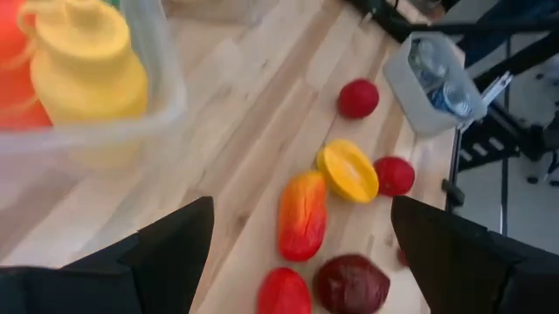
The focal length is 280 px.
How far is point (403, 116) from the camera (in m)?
0.569
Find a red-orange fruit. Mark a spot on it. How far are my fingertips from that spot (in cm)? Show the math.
Where the fingertips would meet: pixel (307, 209), depth ≈ 11.0 cm
Red-orange fruit: pixel (300, 214), depth ≈ 33.7 cm
Forward = object depth − fingertip depth = 33.7 − 11.0 = 22.7 cm
Right of the fingertips ≈ 1.3 cm
Down from the fingertips ≈ 4.6 cm
Distance = √(forward² + right² + down²) = √(22.7² + 1.3² + 4.6²) = 23.2 cm
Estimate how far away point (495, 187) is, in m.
2.091
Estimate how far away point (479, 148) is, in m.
0.770
